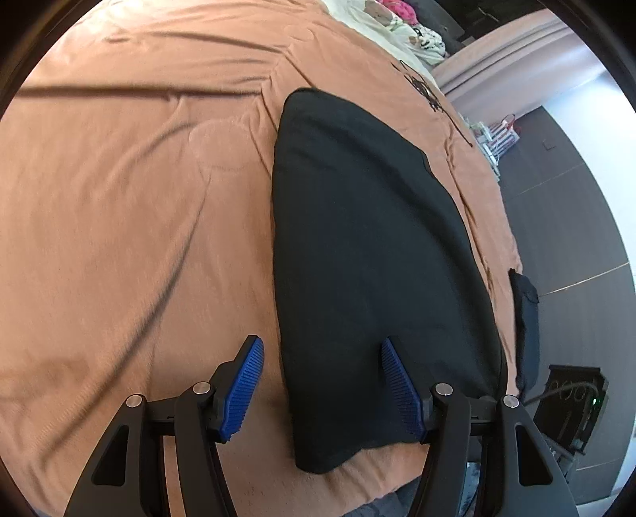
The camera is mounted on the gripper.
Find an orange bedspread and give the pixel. <119, 238>
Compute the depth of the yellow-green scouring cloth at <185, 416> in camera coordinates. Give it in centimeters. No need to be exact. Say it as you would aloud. not in the image
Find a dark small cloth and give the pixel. <526, 330>
